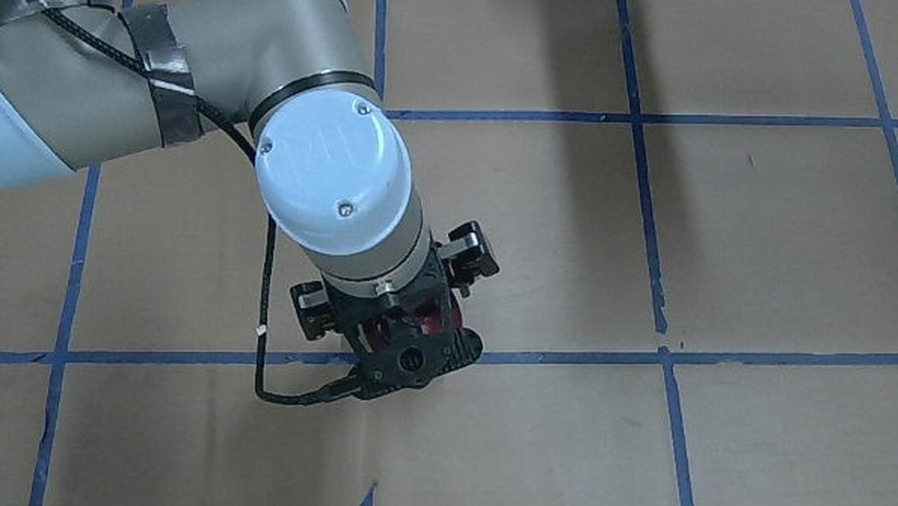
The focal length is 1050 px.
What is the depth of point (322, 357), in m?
0.847
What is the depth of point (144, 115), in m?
0.567
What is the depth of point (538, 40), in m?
1.025
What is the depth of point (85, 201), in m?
0.913
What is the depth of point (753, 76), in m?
1.010
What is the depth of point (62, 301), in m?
0.865
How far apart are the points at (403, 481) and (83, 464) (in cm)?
24.4
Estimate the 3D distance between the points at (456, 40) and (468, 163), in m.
0.141
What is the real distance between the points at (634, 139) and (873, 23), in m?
0.287
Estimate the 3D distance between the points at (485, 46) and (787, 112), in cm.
29.2
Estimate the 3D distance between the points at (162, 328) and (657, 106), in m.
0.487
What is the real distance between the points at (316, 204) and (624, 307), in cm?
42.9
